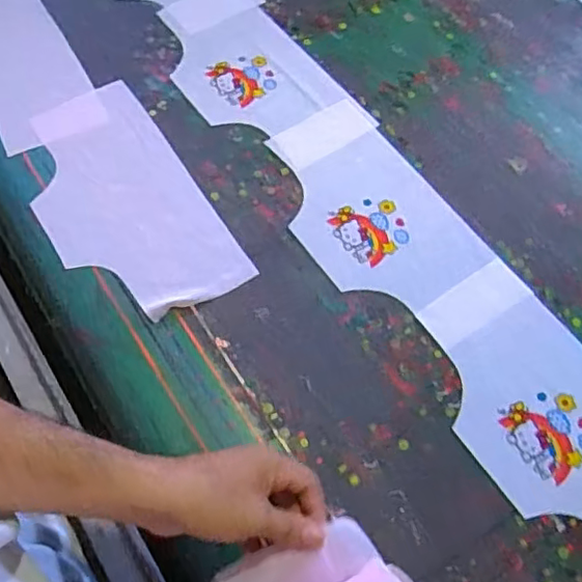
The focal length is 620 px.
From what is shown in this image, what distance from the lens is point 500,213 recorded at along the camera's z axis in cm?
69.6

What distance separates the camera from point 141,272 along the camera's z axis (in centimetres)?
65.3

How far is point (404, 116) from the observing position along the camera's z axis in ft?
2.511

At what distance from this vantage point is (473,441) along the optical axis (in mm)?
571

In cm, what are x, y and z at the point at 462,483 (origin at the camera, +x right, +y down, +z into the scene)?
(15.4, 17.4, 55.5)

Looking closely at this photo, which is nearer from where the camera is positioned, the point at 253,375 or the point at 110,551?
the point at 110,551

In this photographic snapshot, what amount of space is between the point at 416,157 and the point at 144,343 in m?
0.377

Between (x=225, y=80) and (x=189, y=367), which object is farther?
(x=225, y=80)

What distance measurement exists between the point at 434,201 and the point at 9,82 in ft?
1.783

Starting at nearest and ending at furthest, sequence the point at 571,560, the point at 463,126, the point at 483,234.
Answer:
the point at 571,560 → the point at 483,234 → the point at 463,126

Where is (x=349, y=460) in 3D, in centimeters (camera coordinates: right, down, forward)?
(5.3, 15.5, 56.6)

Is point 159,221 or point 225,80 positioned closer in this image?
point 159,221

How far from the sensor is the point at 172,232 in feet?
2.224

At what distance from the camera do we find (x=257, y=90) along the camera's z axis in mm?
779

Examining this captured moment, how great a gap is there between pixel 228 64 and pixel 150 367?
0.412m

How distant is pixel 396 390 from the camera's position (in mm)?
597

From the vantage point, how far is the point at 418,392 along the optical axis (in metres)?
0.596

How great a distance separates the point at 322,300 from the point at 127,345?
0.201 m

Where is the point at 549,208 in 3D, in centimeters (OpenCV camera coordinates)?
(28.9, -9.3, 69.6)

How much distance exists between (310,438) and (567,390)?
0.252m

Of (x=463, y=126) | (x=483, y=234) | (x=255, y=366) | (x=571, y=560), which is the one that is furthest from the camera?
(x=463, y=126)

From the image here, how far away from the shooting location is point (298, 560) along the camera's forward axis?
18.34 inches

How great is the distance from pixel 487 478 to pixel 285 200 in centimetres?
35.8
